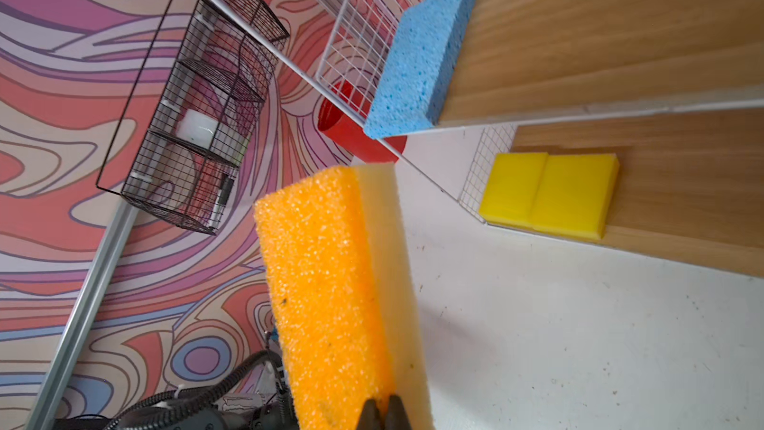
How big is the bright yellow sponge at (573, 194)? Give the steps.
True size ≈ 9.0 cm
Edges: (564, 235), (583, 154)
Apparent size = √((583 - 564)² + (235 - 154)²) = 83 px
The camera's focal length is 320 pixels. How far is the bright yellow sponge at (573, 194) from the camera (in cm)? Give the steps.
Depth = focal length · true size / apparent size = 320 · 9.0 / 83 = 34.7 cm
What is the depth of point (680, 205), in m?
0.313
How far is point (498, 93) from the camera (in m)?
0.208
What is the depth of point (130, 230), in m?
0.563
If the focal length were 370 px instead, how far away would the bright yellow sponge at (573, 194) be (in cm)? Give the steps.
Depth = focal length · true size / apparent size = 370 · 9.0 / 83 = 40.1 cm
